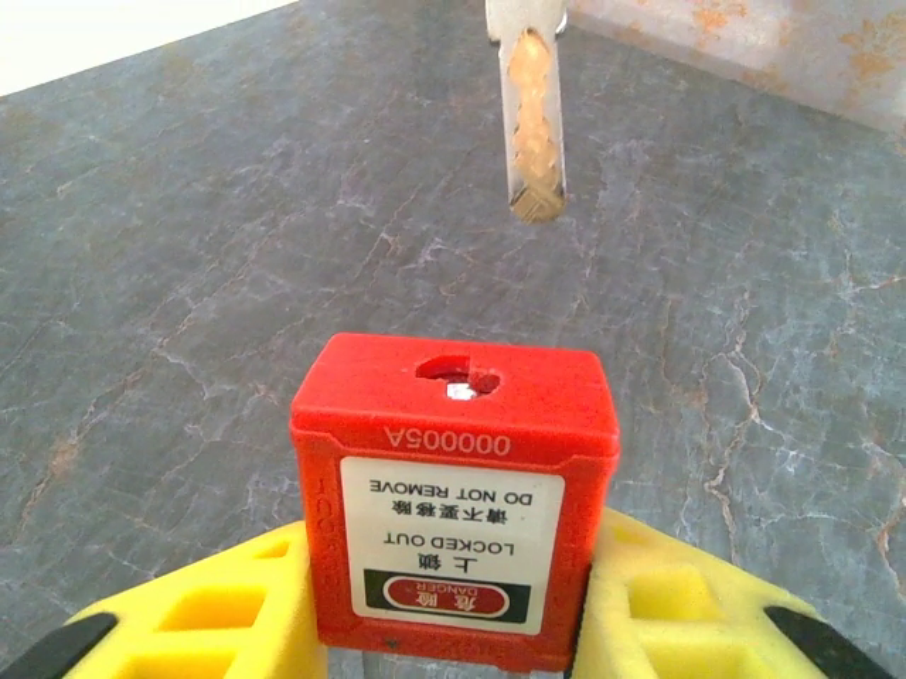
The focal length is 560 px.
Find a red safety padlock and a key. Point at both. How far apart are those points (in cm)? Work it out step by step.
Red safety padlock: at (457, 460), depth ~ 6.5 cm
Key: at (524, 27), depth ~ 6.7 cm
Difference across the image ~ 5.3 cm
Depth difference = 6.7 - 6.5 = 0.2 cm
Straight-line distance = sqrt(difference across the image**2 + depth difference**2) = sqrt(5.3**2 + 0.2**2) = 5.3 cm
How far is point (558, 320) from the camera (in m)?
0.296
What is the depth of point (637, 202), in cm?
36.6
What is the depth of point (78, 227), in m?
0.334
